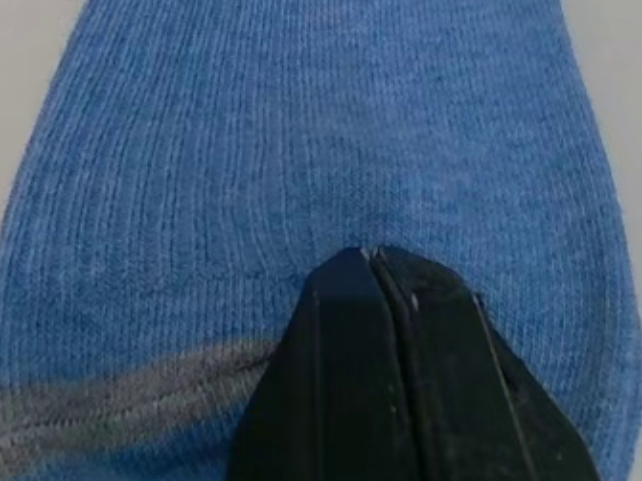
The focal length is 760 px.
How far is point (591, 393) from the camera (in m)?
0.089
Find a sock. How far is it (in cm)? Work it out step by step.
Position in the image: (319, 64)
Edge pixels: (5, 222), (595, 127)
Apparent size = sqrt((595 - 5)^2 + (222 - 127)^2) = 598 px
True size ≈ 8.5 cm
Depth = focal length * true size / apparent size = 760 * 8.5 / 598 = 10.8 cm
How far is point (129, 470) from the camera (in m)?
0.081
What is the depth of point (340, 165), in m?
0.104
